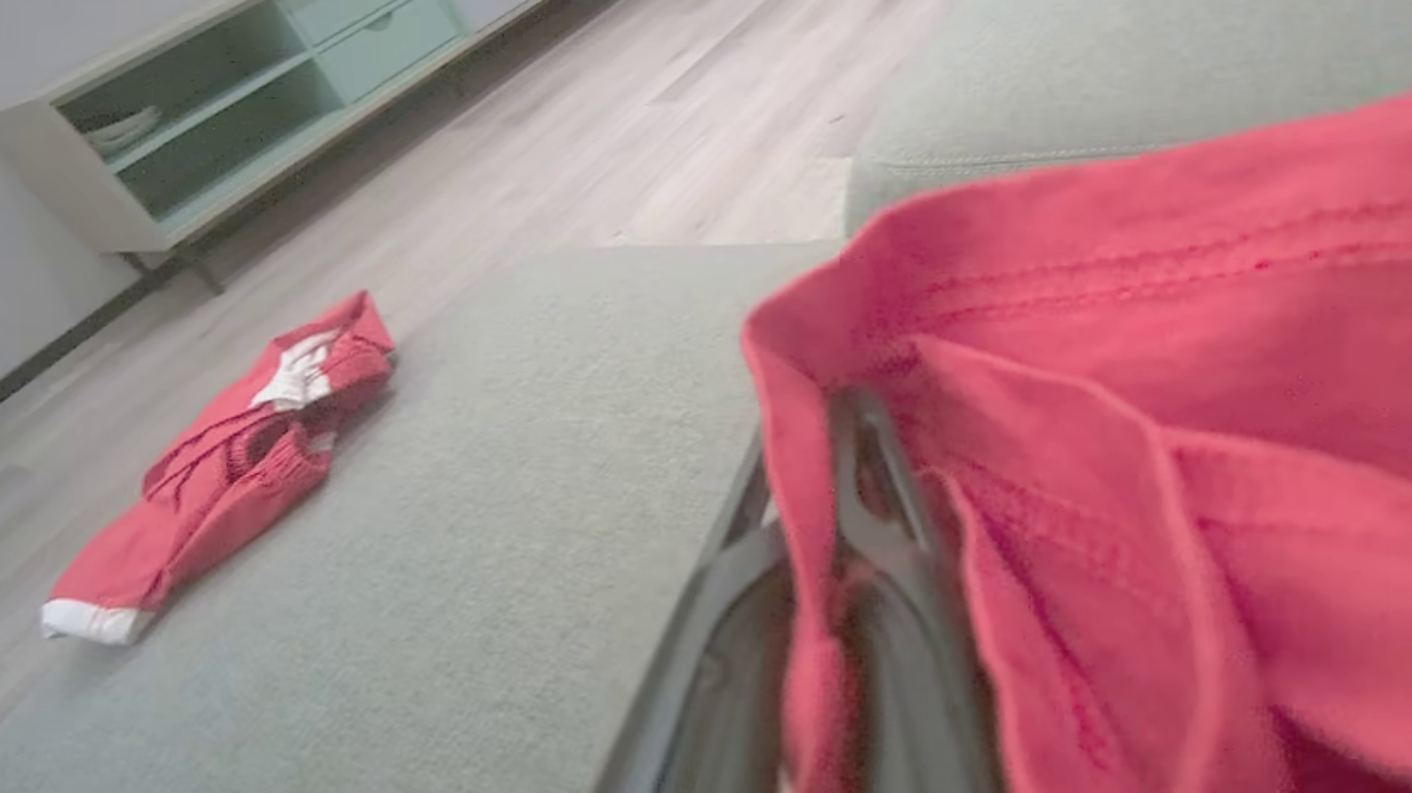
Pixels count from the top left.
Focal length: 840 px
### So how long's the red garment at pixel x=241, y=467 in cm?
Approximately 23.1 cm.

